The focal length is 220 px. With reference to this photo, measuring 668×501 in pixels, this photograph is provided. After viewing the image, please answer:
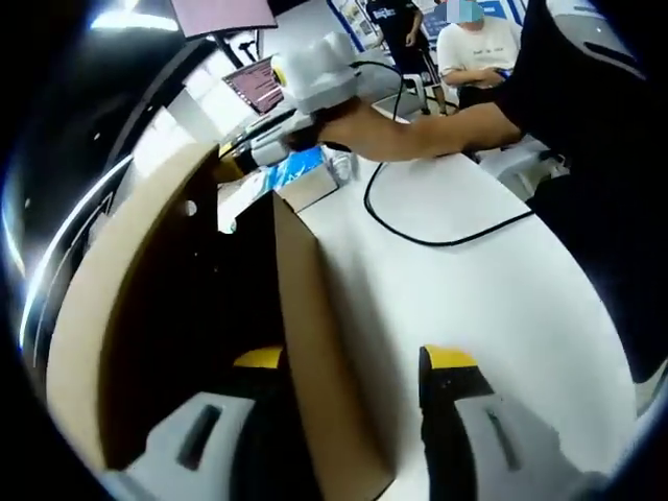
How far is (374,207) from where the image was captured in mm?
276

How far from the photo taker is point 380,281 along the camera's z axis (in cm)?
21.0

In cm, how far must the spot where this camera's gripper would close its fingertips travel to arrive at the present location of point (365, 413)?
8.0

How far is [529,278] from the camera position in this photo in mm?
137

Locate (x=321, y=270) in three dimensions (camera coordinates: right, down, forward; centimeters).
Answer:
(-2.9, 2.0, 25.0)

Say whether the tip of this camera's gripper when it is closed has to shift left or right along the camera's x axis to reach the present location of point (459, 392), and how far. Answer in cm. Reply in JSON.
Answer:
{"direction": "right", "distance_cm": 4.6}

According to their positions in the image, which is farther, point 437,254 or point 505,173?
point 505,173

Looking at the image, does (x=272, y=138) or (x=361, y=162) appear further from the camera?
(x=361, y=162)

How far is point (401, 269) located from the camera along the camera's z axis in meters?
0.206

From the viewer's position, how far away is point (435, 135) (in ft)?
0.747

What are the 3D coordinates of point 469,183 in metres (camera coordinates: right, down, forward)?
(0.143, -0.083, 0.222)

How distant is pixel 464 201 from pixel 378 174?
144mm

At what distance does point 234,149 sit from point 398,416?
0.283m

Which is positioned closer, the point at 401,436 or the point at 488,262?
the point at 401,436

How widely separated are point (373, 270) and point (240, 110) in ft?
15.569

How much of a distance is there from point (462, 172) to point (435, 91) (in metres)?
1.993

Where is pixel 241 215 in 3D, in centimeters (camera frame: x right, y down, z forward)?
(-12.7, -4.6, 23.9)

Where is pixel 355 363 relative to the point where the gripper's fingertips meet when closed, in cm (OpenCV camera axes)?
(0.9, 4.4, 4.8)

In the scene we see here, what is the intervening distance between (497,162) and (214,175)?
0.469 m

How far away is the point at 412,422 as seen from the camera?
123 millimetres

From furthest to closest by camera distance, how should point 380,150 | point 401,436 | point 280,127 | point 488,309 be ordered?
point 380,150 → point 280,127 → point 488,309 → point 401,436

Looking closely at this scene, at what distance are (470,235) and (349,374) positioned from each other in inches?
6.60

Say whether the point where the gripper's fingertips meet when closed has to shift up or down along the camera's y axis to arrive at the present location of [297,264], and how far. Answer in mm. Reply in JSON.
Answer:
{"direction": "up", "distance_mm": 41}

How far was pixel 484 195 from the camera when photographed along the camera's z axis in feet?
0.665

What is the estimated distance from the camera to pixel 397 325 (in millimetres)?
177

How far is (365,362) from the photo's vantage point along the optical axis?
169 mm

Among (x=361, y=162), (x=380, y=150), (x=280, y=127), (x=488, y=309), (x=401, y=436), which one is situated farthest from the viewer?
(x=361, y=162)
